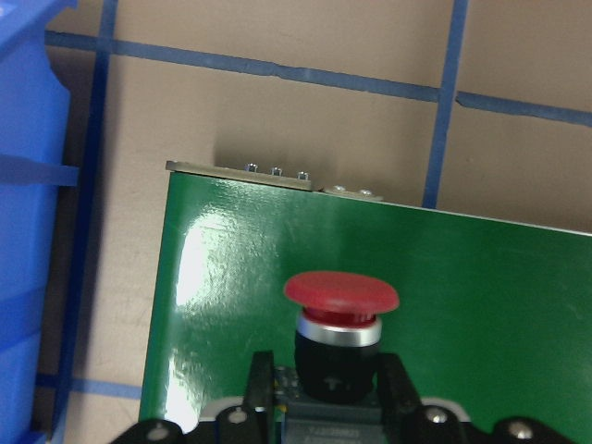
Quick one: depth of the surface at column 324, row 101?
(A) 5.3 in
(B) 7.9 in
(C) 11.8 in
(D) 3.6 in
C
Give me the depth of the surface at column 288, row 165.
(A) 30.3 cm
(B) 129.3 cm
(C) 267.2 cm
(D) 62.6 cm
A
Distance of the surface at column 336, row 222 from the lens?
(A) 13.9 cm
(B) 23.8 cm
B
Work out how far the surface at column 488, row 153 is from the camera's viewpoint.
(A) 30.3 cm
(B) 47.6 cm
A
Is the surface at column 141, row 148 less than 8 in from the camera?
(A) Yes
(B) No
B
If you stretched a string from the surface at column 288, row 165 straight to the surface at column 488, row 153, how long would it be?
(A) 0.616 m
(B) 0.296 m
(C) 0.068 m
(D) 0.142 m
D
